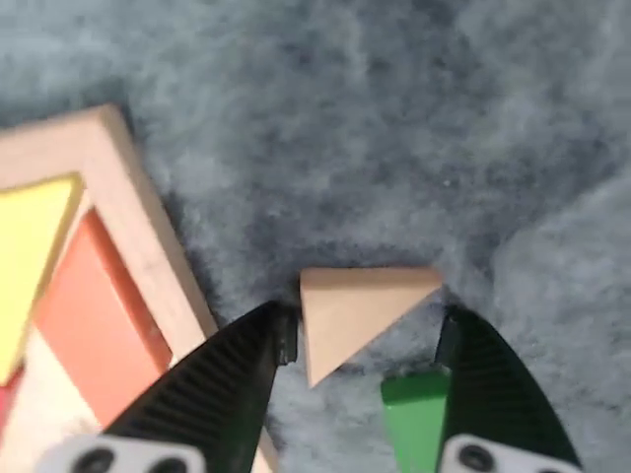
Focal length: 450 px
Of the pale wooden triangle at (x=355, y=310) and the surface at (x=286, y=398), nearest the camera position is the pale wooden triangle at (x=355, y=310).
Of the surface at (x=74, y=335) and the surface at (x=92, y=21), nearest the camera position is the surface at (x=92, y=21).
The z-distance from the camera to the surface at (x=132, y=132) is 10.1 cm.
